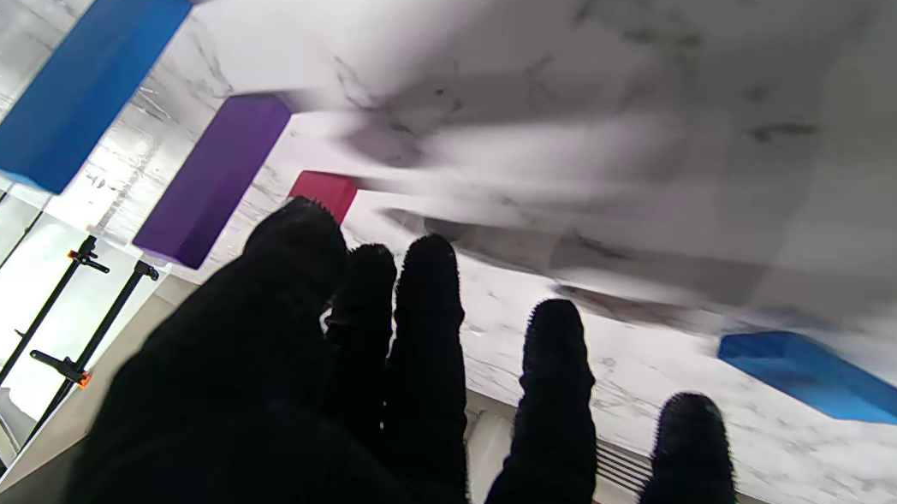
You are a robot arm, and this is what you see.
<question>The purple domino, length end to end? Give it in centimeters.</question>
<answer>around 4.3 cm</answer>
<question>Please report the distance between the lens and the purple domino. Give it in centimeters.</question>
<answer>around 10.2 cm</answer>
